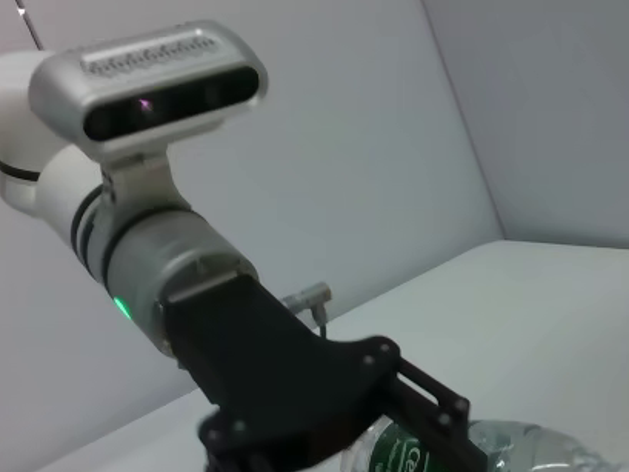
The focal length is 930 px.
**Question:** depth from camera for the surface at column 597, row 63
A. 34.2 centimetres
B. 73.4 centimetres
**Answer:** B. 73.4 centimetres

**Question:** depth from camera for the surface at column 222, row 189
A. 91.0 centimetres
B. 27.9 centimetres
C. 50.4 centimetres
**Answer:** A. 91.0 centimetres

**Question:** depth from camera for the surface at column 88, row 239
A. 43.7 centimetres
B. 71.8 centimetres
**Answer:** A. 43.7 centimetres

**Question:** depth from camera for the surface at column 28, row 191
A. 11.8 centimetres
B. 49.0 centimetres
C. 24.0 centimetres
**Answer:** B. 49.0 centimetres

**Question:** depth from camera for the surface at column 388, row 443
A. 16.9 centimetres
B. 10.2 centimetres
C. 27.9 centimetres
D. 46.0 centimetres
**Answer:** D. 46.0 centimetres

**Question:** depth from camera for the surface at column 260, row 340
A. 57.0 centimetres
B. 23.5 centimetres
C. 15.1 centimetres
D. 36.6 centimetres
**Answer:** D. 36.6 centimetres

